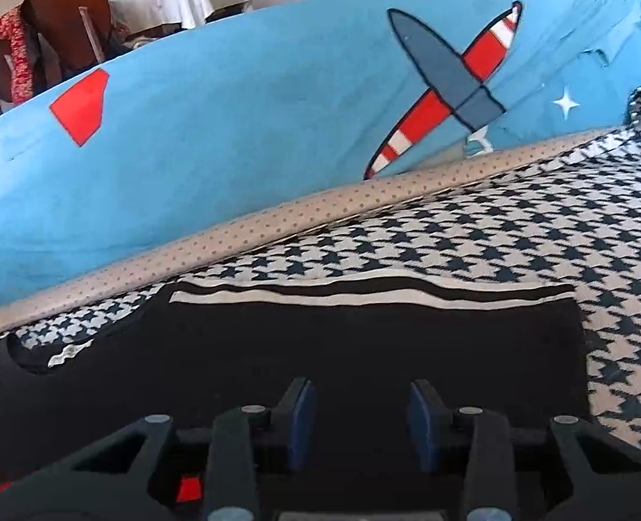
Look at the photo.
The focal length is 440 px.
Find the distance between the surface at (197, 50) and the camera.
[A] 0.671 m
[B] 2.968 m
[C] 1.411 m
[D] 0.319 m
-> D
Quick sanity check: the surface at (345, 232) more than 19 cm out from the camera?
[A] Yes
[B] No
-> A
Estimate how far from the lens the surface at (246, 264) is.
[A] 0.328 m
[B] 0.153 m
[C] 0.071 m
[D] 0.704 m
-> A
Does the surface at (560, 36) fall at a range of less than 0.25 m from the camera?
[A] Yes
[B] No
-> B
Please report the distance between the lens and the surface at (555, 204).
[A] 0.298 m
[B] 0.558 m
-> A
